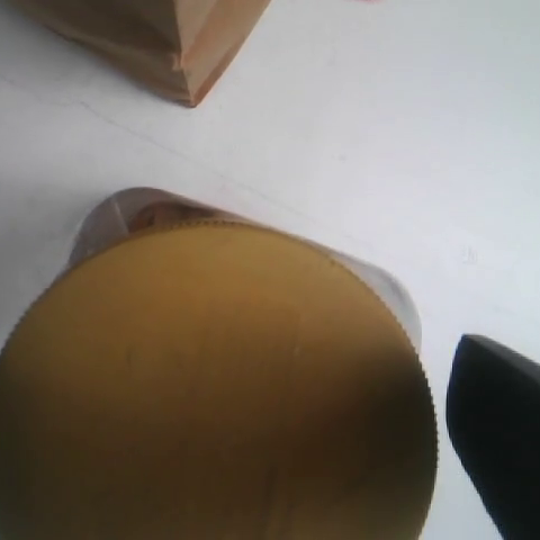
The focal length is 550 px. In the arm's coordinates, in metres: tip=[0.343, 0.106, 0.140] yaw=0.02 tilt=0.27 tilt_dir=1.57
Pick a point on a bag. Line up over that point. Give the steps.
Bag: pixel (176, 45)
Where the gripper would land: (220, 402)
Offset right in the image: about -0.013 m
Offset up in the image: about 0.089 m
Image right, in the arm's axes = (cos(yaw), sin(yaw)) = (cos(0.02), sin(0.02)) = (1.000, 0.020)
Image up, in the arm's axes = (-sin(yaw), cos(yaw)) = (-0.020, 1.000)
Move = offset right * image right + offset up * image up = -0.013 * (1.000, 0.020) + 0.089 * (-0.020, 1.000) = (-0.015, 0.089) m
New position = tip + move = (0.343, 0.106) + (-0.015, 0.089) = (0.328, 0.195) m
Length of the move = sqrt((-0.015)^2 + 0.089^2) = 0.090 m
Already lined up (within 0.02 m)? 0.090 >= 0.02, so no
